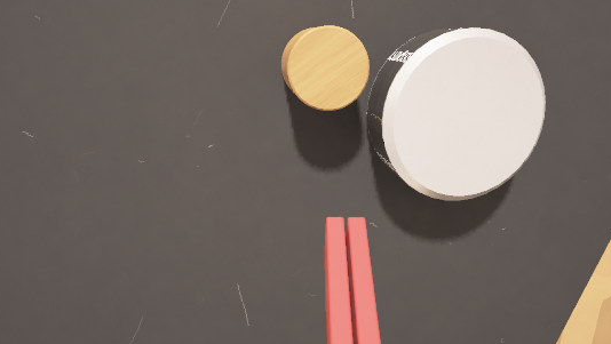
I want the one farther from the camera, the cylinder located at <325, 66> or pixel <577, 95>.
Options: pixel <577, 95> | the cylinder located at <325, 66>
pixel <577, 95>
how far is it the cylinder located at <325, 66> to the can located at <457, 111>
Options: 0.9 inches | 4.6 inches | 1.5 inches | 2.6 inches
2.6 inches
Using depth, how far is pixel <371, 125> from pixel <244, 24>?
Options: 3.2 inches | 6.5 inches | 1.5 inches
3.2 inches
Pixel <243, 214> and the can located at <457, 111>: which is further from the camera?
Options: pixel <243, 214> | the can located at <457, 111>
pixel <243, 214>
